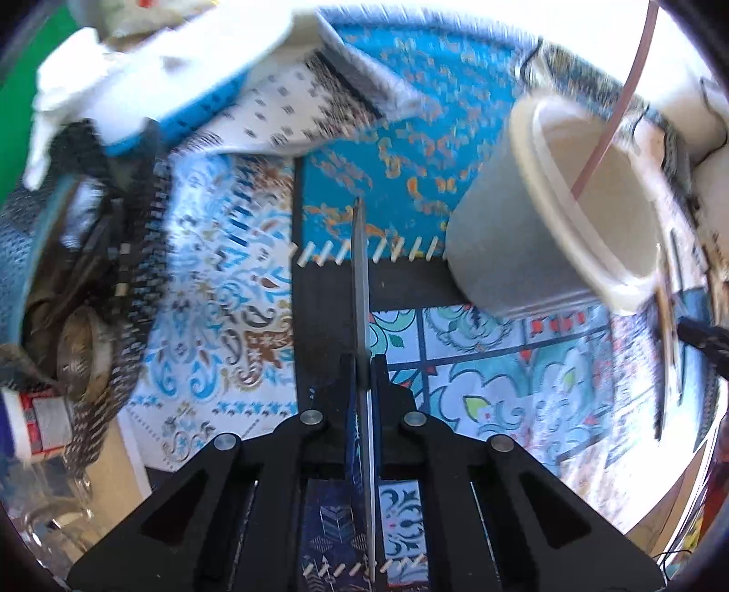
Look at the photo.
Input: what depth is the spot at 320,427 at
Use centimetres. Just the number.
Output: 7.2
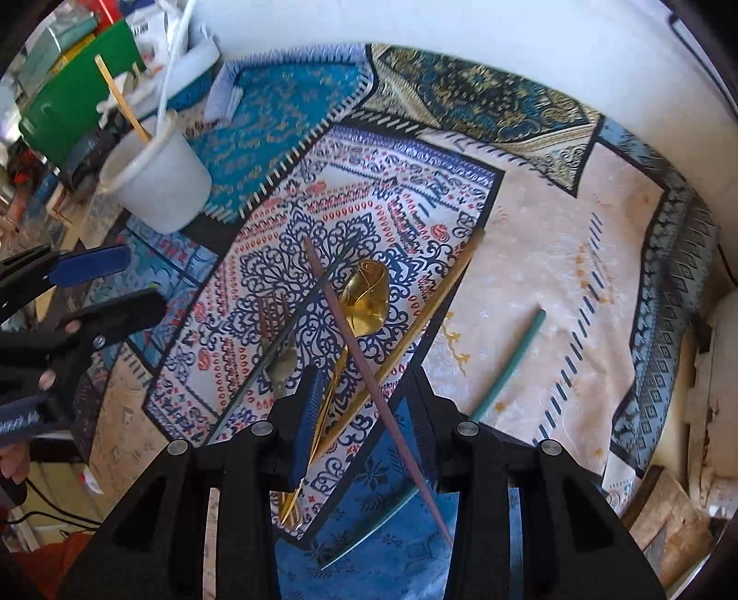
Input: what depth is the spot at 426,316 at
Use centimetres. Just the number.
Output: 17.5
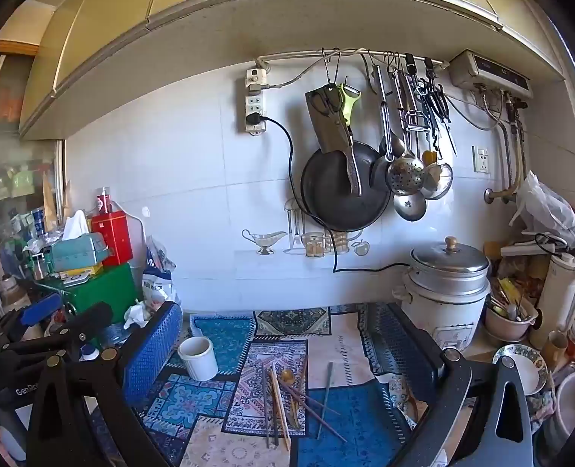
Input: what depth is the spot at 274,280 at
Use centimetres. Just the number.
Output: 70.4
